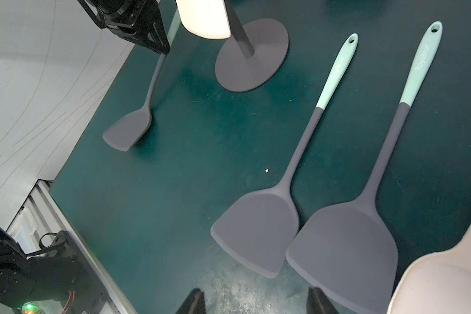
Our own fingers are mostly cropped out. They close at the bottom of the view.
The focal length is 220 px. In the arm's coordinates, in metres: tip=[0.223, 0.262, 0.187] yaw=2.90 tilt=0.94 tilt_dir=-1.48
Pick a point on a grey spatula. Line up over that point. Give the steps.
Grey spatula: at (341, 252)
Where the gripper would land: (319, 286)
Gap right in the picture ~ 0.029 m
Gap up in the picture ~ 0.029 m
Picture right, in the arm's axes = (cos(yaw), sin(yaw)) = (cos(2.90), sin(2.90)) = (-0.971, 0.239)
Picture up, in the arm's axes = (-sin(yaw), cos(yaw)) = (-0.239, -0.971)
Move = gap right * picture right + gap up * picture up = 0.029 * (-0.971, 0.239) + 0.029 * (-0.239, -0.971) = (-0.035, -0.021) m
New position = tip + move = (0.223, 0.262) + (-0.035, -0.021) = (0.188, 0.241) m
Length of the move = sqrt((-0.035)**2 + (-0.021)**2) = 0.041 m
Lined up before moving (within 0.02 m)? 0.041 >= 0.02, so no
